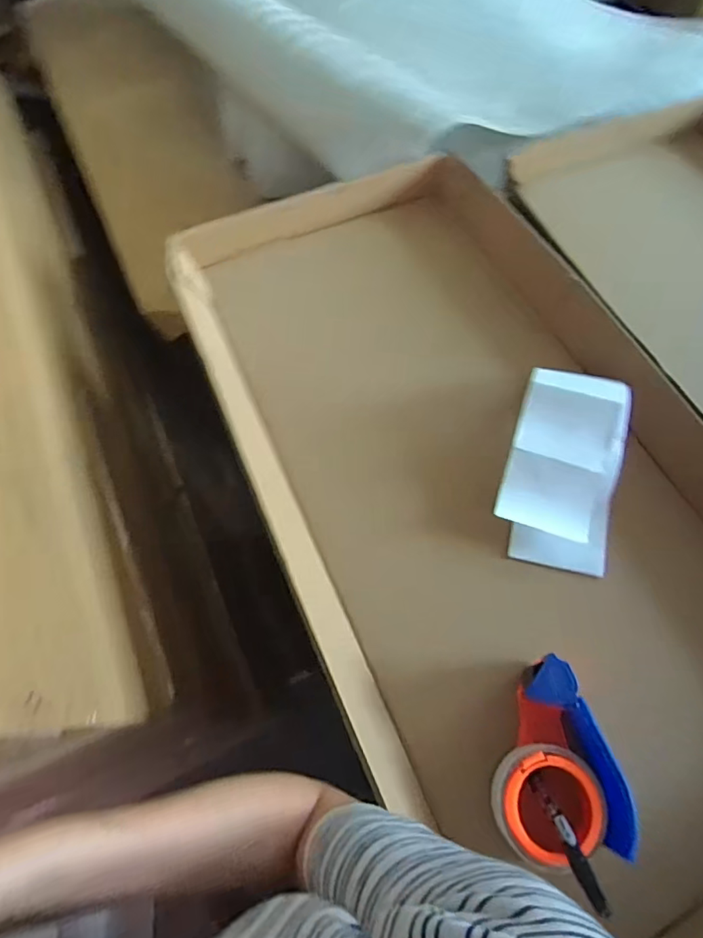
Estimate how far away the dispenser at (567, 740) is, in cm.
44.6
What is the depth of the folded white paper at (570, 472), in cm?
57.0
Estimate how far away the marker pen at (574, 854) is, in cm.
39.9
